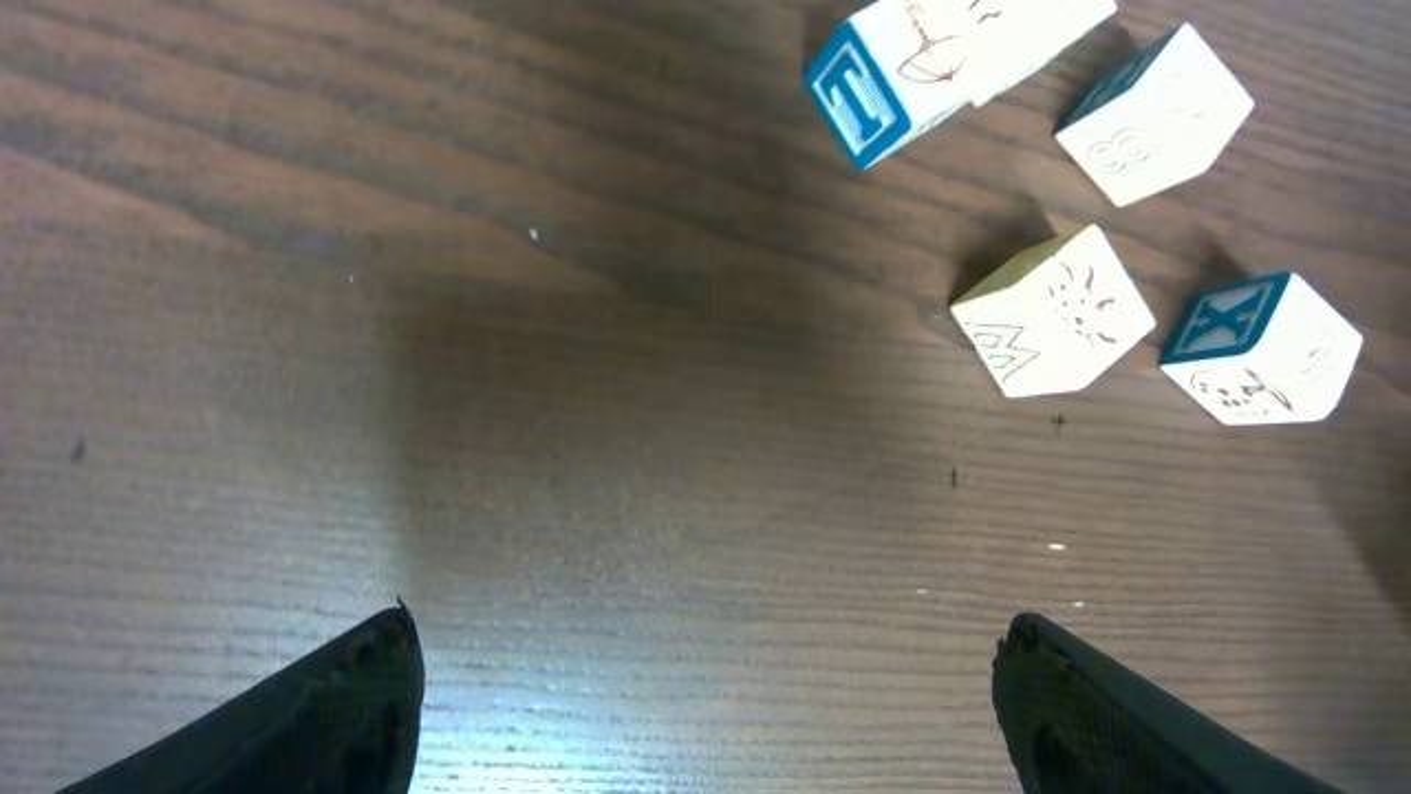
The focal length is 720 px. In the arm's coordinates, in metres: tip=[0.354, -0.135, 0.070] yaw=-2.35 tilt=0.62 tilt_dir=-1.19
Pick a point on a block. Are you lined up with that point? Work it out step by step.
Block: pixel (1266, 345)
Where the gripper would land if lowered straight down: (615, 573)
Error right in the image ~ 0.166 m
Error up in the image ~ 0.060 m
Image right, in the arm's axes = (cos(yaw), sin(yaw)) = (cos(-2.35), sin(-2.35)) = (-0.703, -0.711)
Image up, in the arm's axes = (-sin(yaw), cos(yaw)) = (0.711, -0.703)
Move = error right * image right + error up * image up = 0.166 * (-0.703, -0.711) + 0.060 * (0.711, -0.703) = (-0.074, -0.160) m
Goal = tip + move = (0.354, -0.135) + (-0.074, -0.160) = (0.280, -0.295) m
Length of the move = sqrt((-0.074)**2 + (-0.160)**2) = 0.176 m
Lined up (within 0.02 m)? 0.176 >= 0.02, so no
